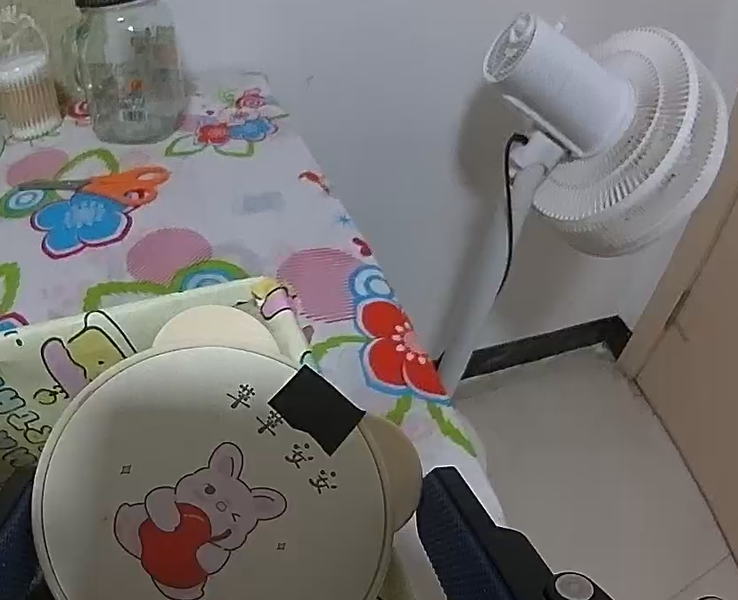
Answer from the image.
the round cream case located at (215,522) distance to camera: 9.5 centimeters.
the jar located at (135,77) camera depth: 38.4 centimeters.
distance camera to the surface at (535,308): 115.4 centimeters.
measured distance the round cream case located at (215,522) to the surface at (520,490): 107.2 centimeters.
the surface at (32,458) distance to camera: 17.2 centimeters.
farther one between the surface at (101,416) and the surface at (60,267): The surface at (60,267).
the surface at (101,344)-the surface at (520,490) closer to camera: The surface at (101,344).
